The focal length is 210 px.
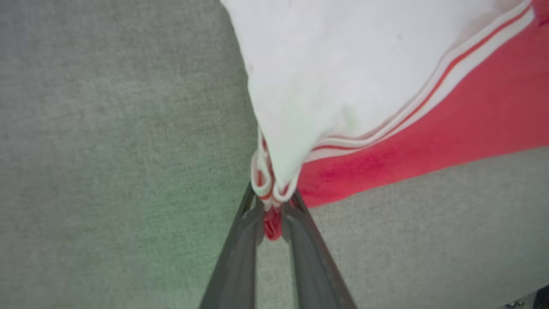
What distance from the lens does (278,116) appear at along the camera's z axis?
96mm

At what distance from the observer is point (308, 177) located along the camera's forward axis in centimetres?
10.4

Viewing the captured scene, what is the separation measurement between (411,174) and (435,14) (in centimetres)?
8.3

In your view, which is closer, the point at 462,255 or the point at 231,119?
the point at 231,119

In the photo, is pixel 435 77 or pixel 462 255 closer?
pixel 435 77

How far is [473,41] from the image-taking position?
4.13 inches

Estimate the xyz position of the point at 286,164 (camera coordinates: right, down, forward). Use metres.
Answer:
(0.006, 0.007, 0.092)

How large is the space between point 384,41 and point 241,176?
97 mm

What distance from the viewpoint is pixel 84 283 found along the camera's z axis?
10.7 centimetres

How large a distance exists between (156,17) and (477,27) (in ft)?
0.53

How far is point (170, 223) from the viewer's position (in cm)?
10.6

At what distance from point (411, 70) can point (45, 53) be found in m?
0.18

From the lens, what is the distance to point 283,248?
0.12 m

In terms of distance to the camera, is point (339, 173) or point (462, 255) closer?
point (339, 173)

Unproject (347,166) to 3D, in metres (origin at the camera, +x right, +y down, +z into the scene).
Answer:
(0.038, 0.010, 0.107)

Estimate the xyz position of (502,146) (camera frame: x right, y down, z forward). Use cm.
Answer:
(13.7, 0.0, 11.8)

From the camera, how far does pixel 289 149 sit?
0.305ft

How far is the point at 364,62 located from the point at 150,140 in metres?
0.11

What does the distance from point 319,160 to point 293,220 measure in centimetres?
4.1

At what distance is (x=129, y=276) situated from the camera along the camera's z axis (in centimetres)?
10.9

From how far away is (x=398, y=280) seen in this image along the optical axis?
0.14m
